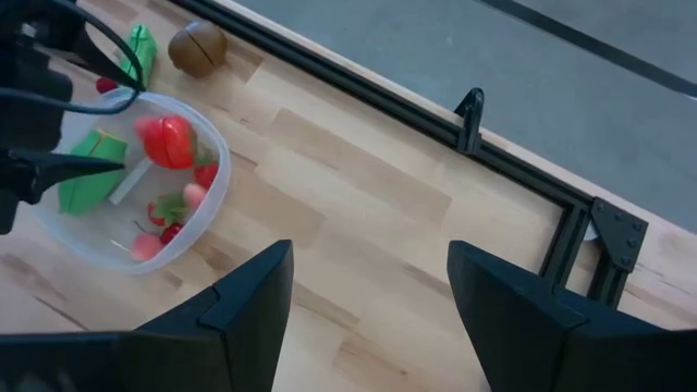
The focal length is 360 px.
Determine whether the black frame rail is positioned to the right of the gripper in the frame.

yes

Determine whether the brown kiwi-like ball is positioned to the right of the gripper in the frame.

no

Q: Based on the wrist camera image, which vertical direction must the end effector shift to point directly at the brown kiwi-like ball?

up

